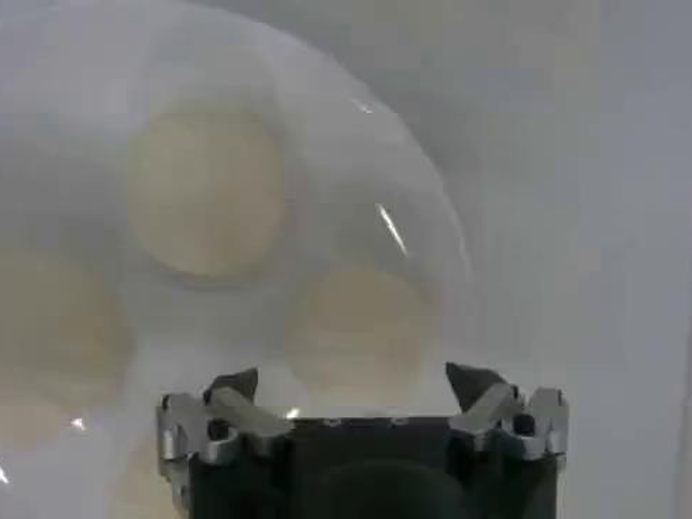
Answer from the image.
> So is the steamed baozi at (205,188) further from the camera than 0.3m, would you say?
No.
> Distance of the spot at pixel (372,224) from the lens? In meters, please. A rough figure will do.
0.25m.
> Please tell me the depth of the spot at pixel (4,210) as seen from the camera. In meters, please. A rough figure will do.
0.20m.
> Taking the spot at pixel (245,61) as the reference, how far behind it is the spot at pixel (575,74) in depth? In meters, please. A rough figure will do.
0.09m.
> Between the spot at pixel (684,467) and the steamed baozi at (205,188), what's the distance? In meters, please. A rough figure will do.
0.38m.
